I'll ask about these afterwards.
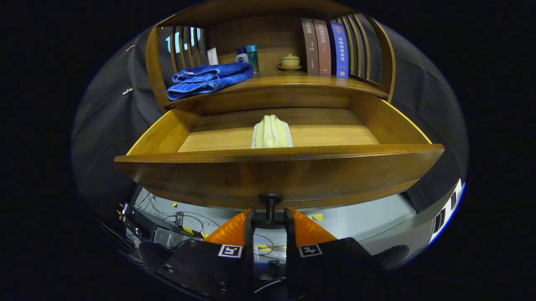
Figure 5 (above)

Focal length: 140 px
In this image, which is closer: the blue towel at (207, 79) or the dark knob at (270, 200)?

the dark knob

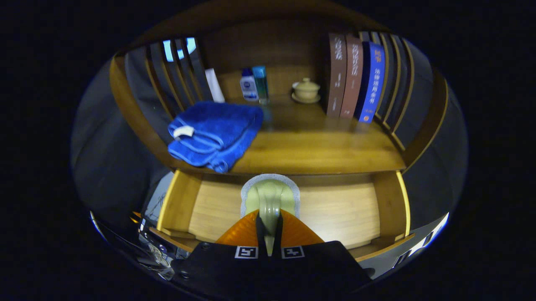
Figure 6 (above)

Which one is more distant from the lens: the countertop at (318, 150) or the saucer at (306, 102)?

the saucer

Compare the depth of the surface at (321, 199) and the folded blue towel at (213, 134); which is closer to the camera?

the folded blue towel at (213, 134)

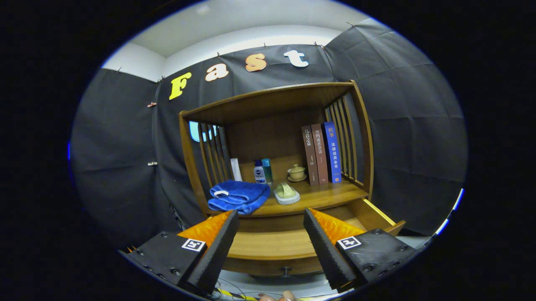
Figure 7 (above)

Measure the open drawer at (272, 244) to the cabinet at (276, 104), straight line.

0.531m

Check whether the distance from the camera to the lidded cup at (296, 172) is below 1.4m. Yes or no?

yes

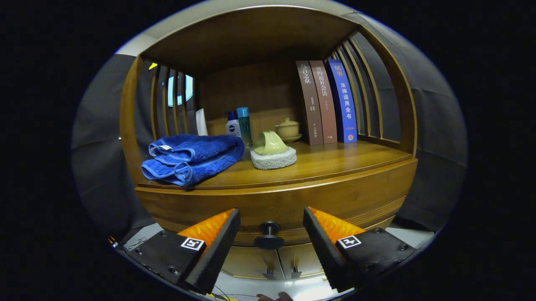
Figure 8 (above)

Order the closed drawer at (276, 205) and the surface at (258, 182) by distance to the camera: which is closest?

the closed drawer at (276, 205)

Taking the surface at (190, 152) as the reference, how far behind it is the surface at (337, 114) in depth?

0.121m

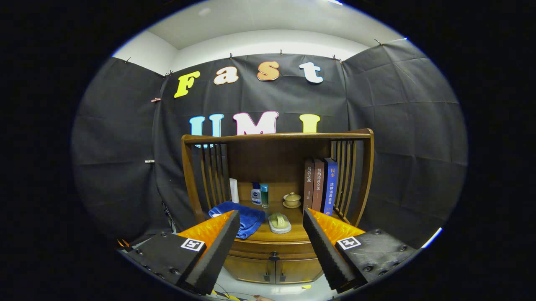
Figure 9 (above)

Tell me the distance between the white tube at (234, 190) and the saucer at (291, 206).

0.283m

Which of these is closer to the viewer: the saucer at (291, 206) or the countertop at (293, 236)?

the countertop

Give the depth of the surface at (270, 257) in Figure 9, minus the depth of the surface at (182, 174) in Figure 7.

-0.743m

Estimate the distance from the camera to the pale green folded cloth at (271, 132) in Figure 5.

0.208m

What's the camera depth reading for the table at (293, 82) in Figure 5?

0.218m

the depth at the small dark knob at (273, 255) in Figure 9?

0.342m

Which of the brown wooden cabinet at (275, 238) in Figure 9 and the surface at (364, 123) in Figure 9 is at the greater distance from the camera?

the surface at (364, 123) in Figure 9

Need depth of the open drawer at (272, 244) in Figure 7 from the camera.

0.334m

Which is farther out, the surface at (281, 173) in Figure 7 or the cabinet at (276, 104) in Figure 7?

the surface at (281, 173) in Figure 7

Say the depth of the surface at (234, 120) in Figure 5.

0.352m

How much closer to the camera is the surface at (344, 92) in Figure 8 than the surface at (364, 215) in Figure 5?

0.318m

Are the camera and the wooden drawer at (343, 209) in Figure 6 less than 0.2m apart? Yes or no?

no

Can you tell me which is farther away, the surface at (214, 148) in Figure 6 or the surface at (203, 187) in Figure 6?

the surface at (203, 187) in Figure 6

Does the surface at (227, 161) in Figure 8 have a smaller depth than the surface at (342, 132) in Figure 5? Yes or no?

yes

